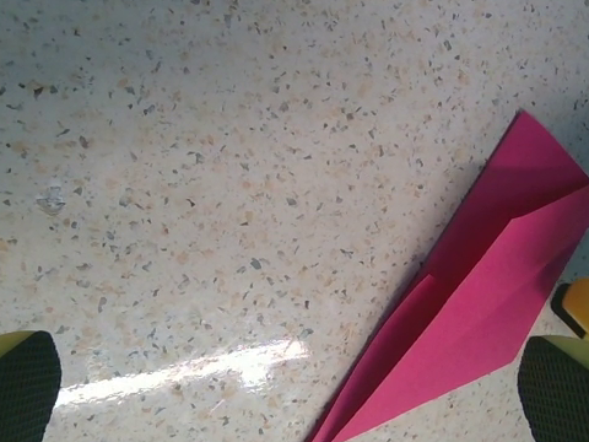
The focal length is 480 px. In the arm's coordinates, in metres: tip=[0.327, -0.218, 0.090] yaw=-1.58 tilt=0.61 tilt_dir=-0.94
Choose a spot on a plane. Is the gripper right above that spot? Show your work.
Plane: at (477, 307)
Spot straight below the gripper: (174, 258)
Gap right in the picture: about 0.132 m
Gap up in the picture: about -0.037 m
Picture right, in the arm's axes = (cos(yaw), sin(yaw)) = (cos(-1.58), sin(-1.58)) = (-0.009, -1.000)
Picture up, in the arm's axes = (-sin(yaw), cos(yaw)) = (1.000, -0.009)
Move = gap right * picture right + gap up * picture up = 0.132 * (-0.009, -1.000) + (-0.037) * (1.000, -0.009) = (-0.038, -0.132) m
Target = tip + move = (0.327, -0.218) + (-0.038, -0.132) = (0.289, -0.350) m
Length of the move = sqrt((-0.038)^2 + (-0.132)^2) = 0.137 m
Lined up (within 0.02 m)? 0.137 >= 0.02, so no
